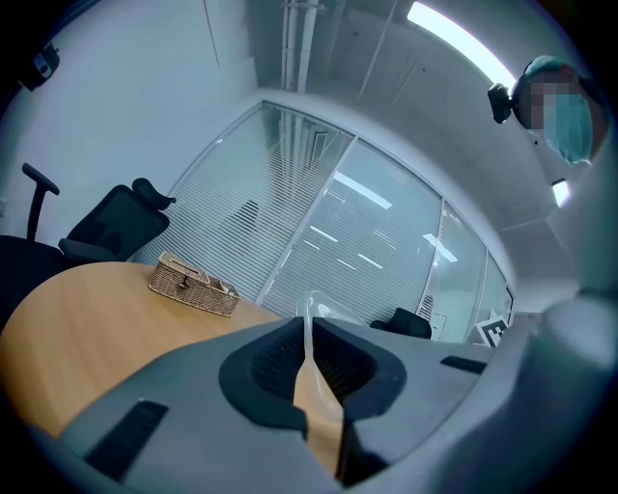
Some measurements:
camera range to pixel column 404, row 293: 102 centimetres.
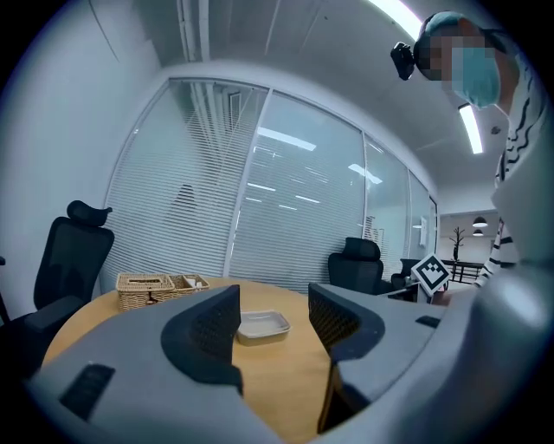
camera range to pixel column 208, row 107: 84 centimetres.
